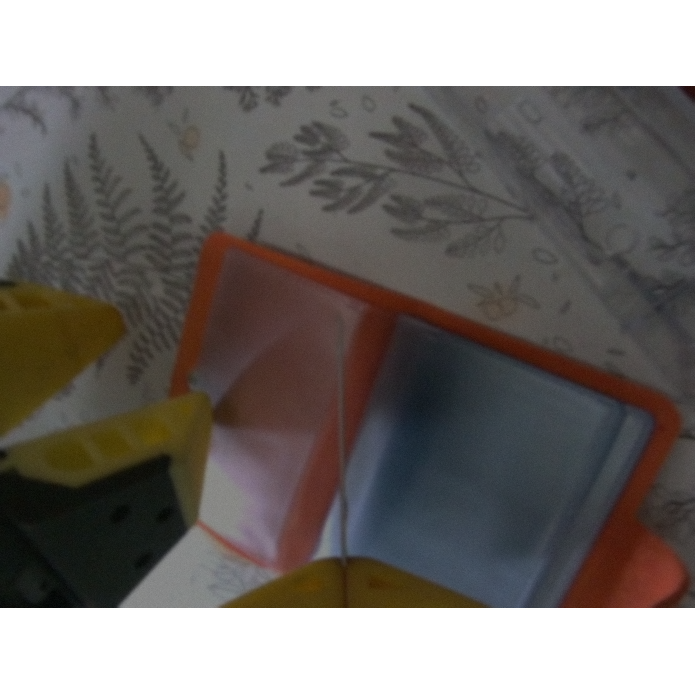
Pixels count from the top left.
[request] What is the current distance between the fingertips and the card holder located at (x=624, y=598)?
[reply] The card holder located at (x=624, y=598) is located 8.2 cm from the end effector's fingertips.
